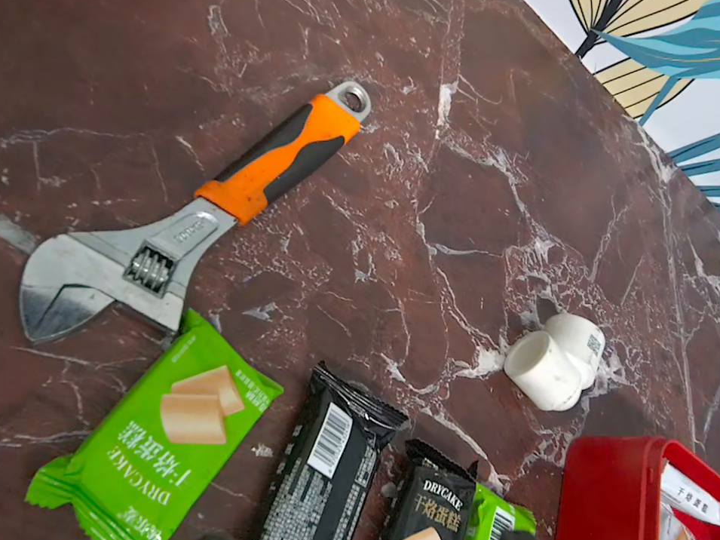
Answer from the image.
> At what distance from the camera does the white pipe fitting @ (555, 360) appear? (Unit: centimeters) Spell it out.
thirty centimetres
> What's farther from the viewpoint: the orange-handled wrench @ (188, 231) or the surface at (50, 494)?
the orange-handled wrench @ (188, 231)
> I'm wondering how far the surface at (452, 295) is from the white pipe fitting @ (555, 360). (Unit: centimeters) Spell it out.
seven centimetres
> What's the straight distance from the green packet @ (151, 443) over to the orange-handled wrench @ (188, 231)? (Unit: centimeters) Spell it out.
eight centimetres
